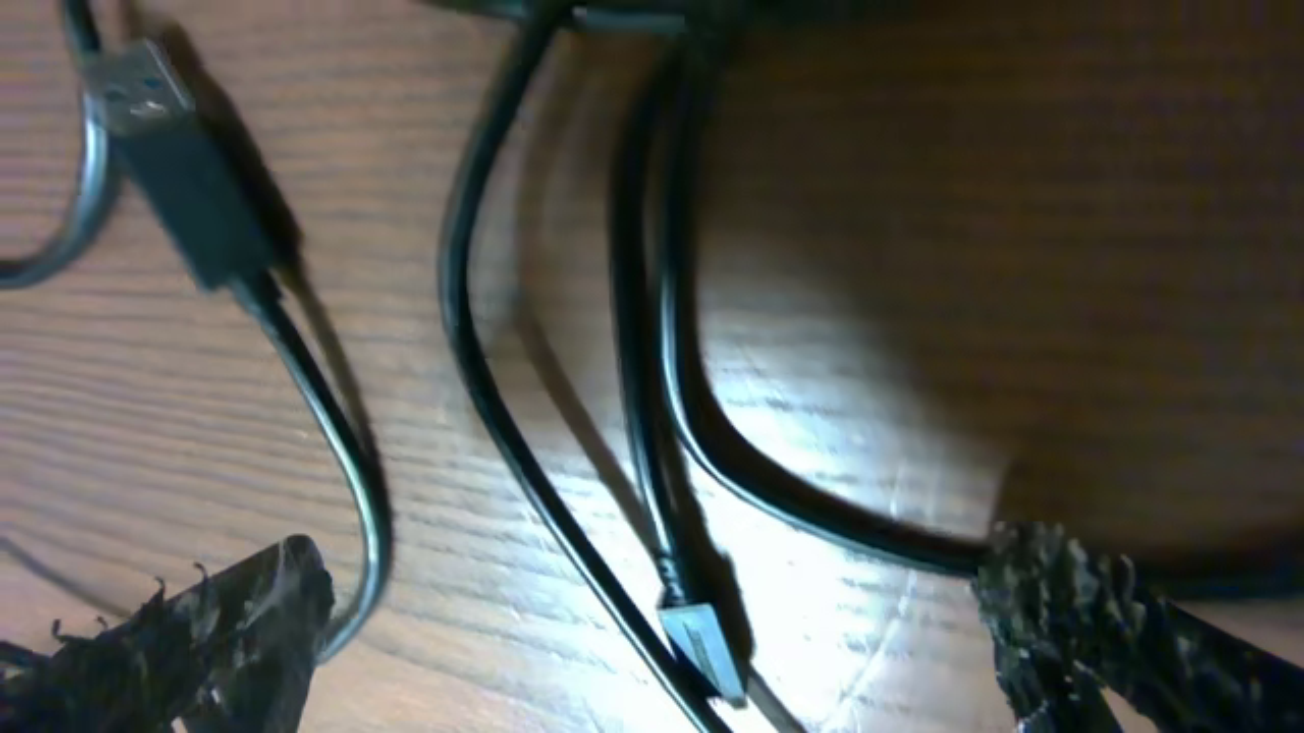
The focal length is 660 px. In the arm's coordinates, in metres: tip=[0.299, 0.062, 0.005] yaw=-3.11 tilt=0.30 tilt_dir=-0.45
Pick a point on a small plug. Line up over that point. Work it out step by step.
Small plug: at (699, 642)
Going straight down, the gripper lands at: (671, 546)
Offset right in the picture ~ 0.006 m
Offset up in the picture ~ -0.017 m
Picture right, in the arm's axes = (cos(yaw), sin(yaw)) = (cos(-3.11), sin(-3.11)) = (-1.000, -0.032)
Picture up, in the arm's axes = (-sin(yaw), cos(yaw)) = (0.032, -1.000)
Move = offset right * picture right + offset up * picture up = 0.006 * (-1.000, -0.032) + (-0.017) * (0.032, -1.000) = (-0.007, 0.017) m
Target = tip + move = (0.299, 0.062) + (-0.007, 0.017) = (0.292, 0.079) m
Length of the move = sqrt((-0.007)**2 + 0.017**2) = 0.018 m
Lined up already (within 0.02 m)? 0.018 < 0.02, so yes
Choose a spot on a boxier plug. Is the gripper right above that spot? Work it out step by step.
Boxier plug: at (188, 151)
Going straight down, the gripper lands at: (671, 546)
Offset right in the picture ~ -0.081 m
Offset up in the picture ~ 0.063 m
Picture right, in the arm's axes = (cos(yaw), sin(yaw)) = (cos(-3.11), sin(-3.11)) = (-1.000, -0.032)
Picture up, in the arm's axes = (-sin(yaw), cos(yaw)) = (0.032, -1.000)
Move = offset right * picture right + offset up * picture up = -0.081 * (-1.000, -0.032) + 0.063 * (0.032, -1.000) = (0.083, -0.060) m
Target = tip + move = (0.299, 0.062) + (0.083, -0.060) = (0.382, 0.002) m
Length of the move = sqrt(0.083**2 + (-0.060)**2) = 0.102 m
Lined up (within 0.02 m)? 0.102 >= 0.02, so no
